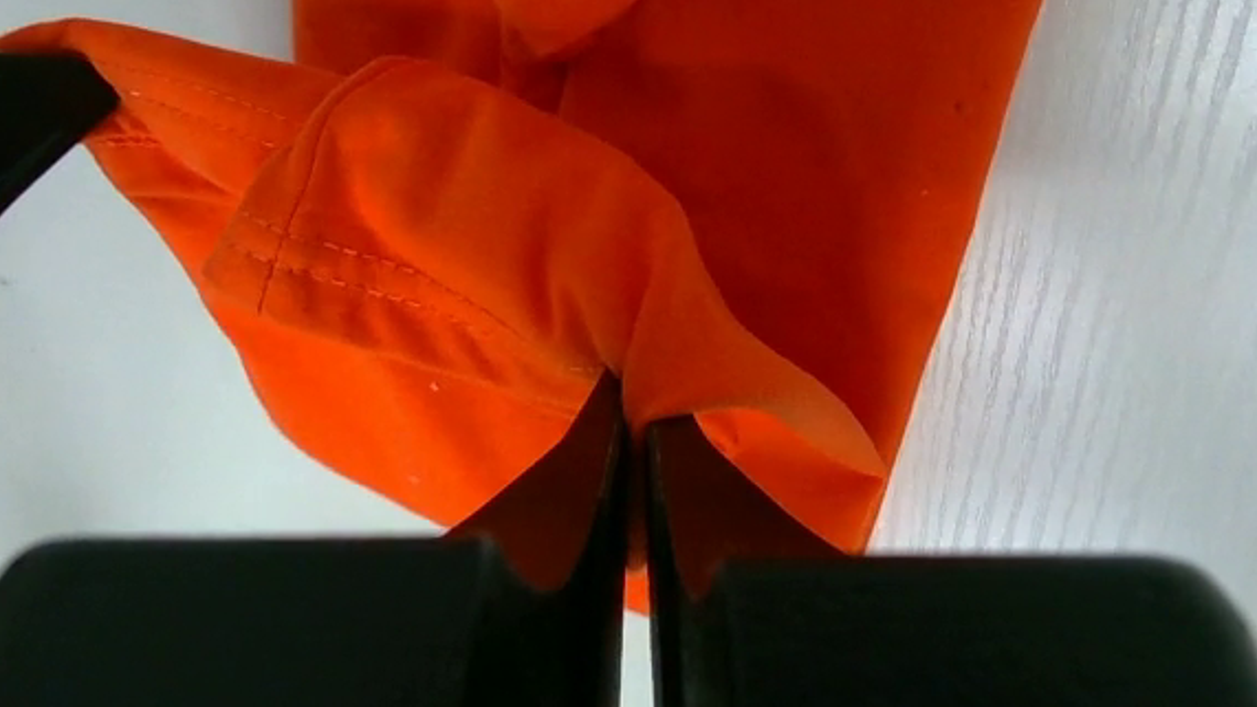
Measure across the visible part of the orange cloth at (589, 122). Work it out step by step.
Physical span ≈ 18.8 cm
Endpoints: (121, 95), (993, 147)
Span in pixels = √((993 - 121)² + (147 - 95)²) = 874 px
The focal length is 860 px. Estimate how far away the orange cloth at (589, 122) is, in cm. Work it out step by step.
Depth = focal length × physical span / span in pixels = 860 × 18.8 / 874 = 18.5 cm
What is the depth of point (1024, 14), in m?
0.181
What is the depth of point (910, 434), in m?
0.237
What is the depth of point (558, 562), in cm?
7.1
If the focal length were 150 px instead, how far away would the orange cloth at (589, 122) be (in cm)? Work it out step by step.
Depth = focal length × physical span / span in pixels = 150 × 18.8 / 874 = 3.2 cm
